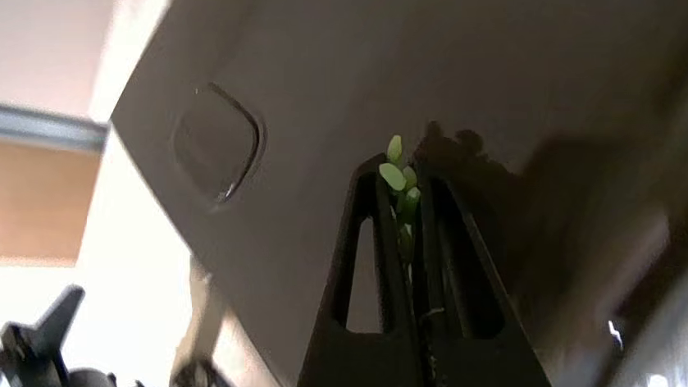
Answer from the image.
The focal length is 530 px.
depth margin the point at (x=104, y=311) over the point at (x=293, y=165) - 848 millimeters
viewer distance to the point at (x=171, y=126) - 248 millimeters
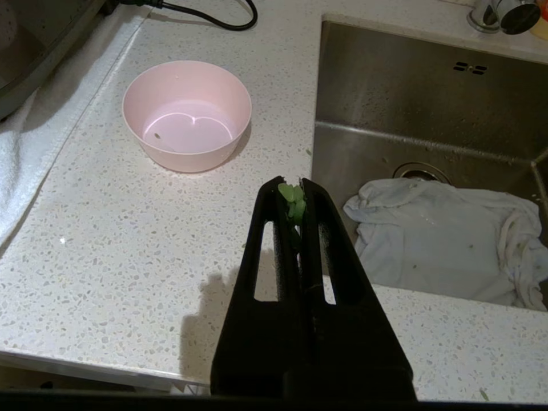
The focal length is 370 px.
depth margin the pale pink bowl at (x=186, y=113) over the point at (x=515, y=341) - 71 millimeters
viewer distance to the point at (x=464, y=386) - 292 millimeters
